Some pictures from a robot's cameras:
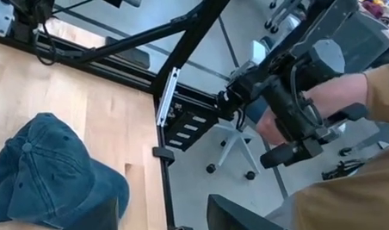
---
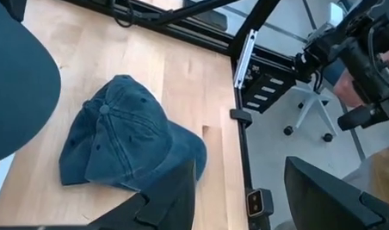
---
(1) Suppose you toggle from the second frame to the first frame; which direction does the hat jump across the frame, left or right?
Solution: left
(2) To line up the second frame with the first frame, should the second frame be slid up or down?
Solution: down
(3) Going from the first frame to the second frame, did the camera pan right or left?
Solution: left
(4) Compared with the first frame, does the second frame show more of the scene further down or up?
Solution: down
